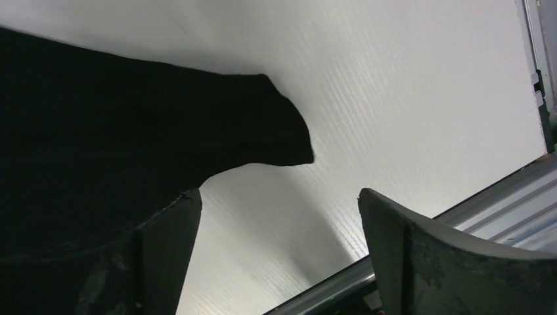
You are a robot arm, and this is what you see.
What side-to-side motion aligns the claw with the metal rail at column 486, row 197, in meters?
right by 0.203

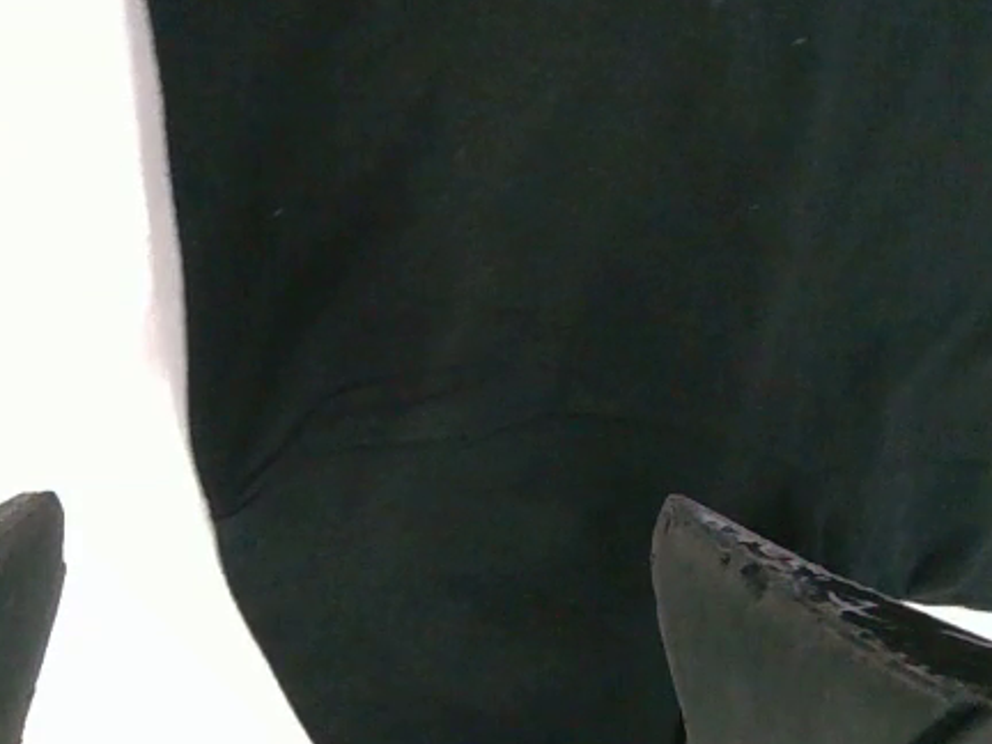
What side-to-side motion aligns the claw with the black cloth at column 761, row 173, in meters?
right by 0.097

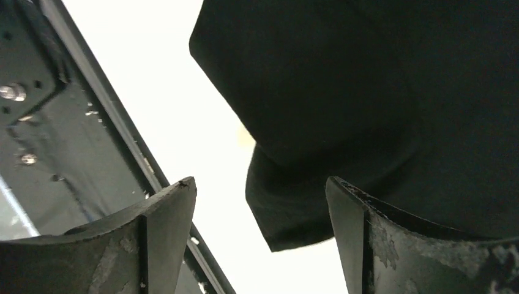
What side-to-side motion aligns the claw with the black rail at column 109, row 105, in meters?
left by 0.117

